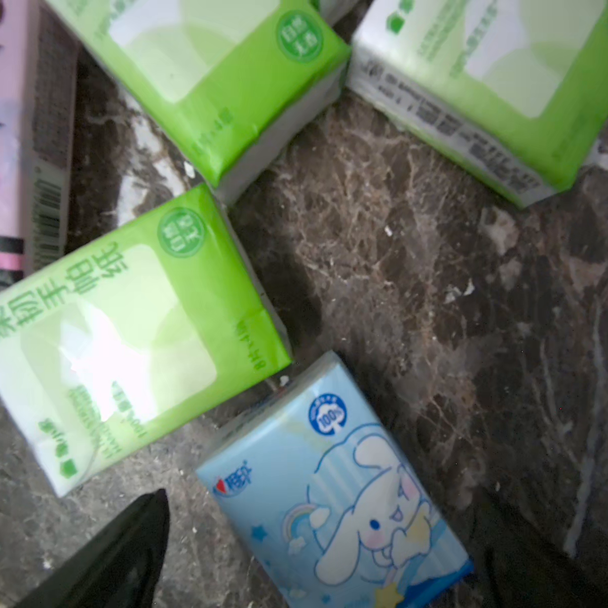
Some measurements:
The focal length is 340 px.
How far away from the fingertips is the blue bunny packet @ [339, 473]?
0.010 m
